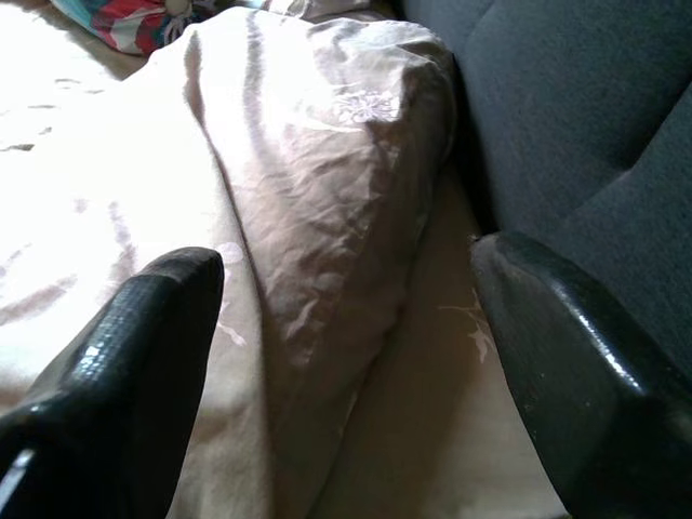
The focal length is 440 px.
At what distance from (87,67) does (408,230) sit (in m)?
0.571

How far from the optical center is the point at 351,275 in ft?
0.921

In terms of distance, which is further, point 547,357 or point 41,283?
point 41,283

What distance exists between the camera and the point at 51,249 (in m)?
0.272

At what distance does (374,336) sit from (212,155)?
176 millimetres

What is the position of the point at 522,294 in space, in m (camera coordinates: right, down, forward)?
(0.031, 0.008, 0.078)

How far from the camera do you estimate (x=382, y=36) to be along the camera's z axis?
0.443m

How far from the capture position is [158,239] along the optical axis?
266mm

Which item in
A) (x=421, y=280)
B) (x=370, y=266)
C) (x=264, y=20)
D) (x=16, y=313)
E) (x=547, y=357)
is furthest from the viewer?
(x=264, y=20)

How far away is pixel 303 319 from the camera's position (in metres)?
0.246

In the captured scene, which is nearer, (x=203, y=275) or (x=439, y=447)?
(x=203, y=275)

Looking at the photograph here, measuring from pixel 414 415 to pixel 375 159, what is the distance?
190mm

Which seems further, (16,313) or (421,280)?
(421,280)

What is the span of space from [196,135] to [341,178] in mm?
123

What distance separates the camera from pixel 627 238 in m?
0.238

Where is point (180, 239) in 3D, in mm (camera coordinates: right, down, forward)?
(-101, -8, 263)

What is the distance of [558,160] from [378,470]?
239 mm

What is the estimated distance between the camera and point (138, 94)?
15.93 inches

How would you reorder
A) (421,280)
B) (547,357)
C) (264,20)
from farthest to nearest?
(264,20) → (421,280) → (547,357)

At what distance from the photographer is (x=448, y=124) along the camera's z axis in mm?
436

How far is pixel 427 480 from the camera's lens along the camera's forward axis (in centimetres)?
29.1

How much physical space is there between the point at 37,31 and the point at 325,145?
0.669 metres

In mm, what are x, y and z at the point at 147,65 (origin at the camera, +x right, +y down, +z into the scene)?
(-207, -192, 448)
